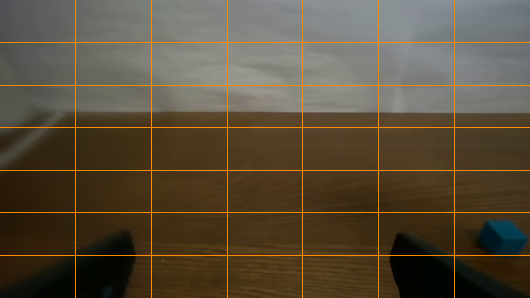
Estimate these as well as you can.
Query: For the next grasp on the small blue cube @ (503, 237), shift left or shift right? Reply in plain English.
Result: right
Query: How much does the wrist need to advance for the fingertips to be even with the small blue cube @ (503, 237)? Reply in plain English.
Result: About 15.4 cm.
